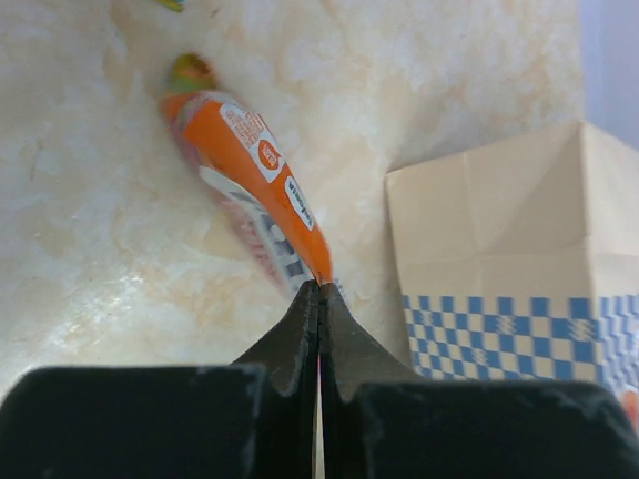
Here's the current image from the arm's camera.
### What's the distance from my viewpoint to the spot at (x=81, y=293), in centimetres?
24.1 centimetres.

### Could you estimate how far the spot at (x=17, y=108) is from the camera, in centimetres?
20.1 centimetres.

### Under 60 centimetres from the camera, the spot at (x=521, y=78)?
Yes.

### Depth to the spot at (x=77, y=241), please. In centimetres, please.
23.3 centimetres.

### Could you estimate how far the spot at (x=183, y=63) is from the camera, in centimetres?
24.0 centimetres.

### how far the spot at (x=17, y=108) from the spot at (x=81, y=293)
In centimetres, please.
10.1 centimetres.

